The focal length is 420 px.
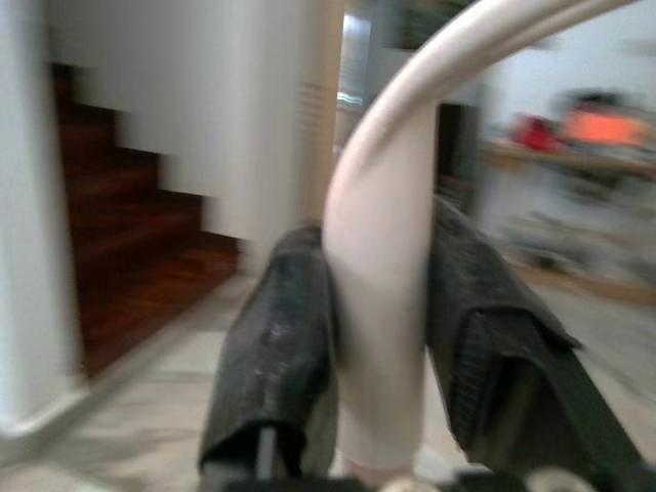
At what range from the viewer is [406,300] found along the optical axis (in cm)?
7.6

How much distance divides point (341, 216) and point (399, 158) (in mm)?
14

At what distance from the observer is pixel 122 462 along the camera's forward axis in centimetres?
88.5

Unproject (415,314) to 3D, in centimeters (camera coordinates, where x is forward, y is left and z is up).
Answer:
(7.8, -1.6, -1.4)

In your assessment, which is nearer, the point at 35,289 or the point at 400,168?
the point at 400,168

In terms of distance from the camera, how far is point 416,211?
70 millimetres

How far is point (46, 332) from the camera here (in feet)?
2.949

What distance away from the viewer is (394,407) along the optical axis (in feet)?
0.280

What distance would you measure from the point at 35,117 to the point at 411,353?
1030 millimetres

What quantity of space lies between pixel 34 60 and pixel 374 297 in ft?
3.435

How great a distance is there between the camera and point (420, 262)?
0.244ft

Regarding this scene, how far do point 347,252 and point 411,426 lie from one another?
0.045 metres

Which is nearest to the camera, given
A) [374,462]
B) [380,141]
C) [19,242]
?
[380,141]

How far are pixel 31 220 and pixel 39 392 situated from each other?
375mm

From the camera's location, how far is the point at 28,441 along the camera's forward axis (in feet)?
2.900

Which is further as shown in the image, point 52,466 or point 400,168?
point 52,466

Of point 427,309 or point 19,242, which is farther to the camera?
point 19,242

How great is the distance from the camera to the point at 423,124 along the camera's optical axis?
0.220 feet

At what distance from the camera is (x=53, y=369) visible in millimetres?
928

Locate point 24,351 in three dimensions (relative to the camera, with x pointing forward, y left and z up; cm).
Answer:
(86.0, 62.9, -23.5)

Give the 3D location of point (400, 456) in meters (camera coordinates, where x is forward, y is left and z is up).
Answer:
(0.091, -0.016, -0.048)

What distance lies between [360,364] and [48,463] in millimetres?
1078

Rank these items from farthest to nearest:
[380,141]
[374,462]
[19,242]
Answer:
1. [19,242]
2. [374,462]
3. [380,141]
